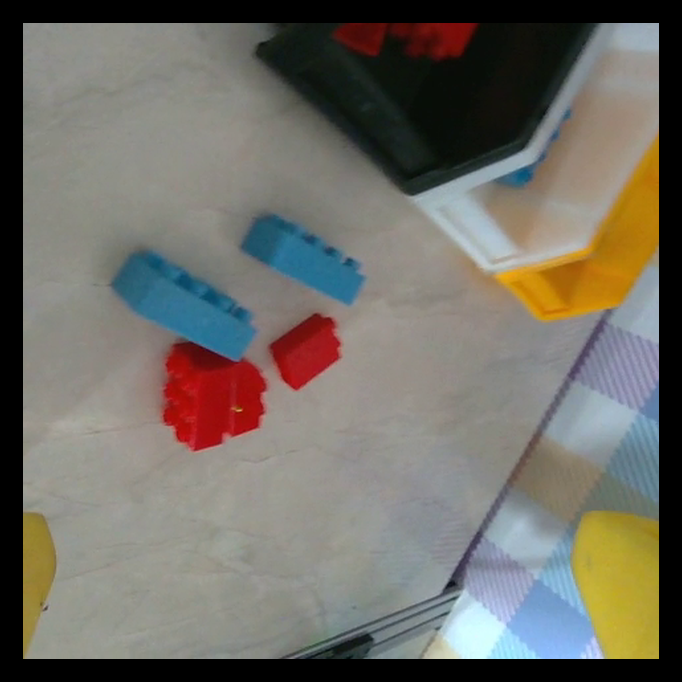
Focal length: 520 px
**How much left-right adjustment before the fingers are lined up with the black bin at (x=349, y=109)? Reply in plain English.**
0.7 inches to the right, more or less.

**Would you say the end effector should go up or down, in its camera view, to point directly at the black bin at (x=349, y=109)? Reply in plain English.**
Up, in its own frame.

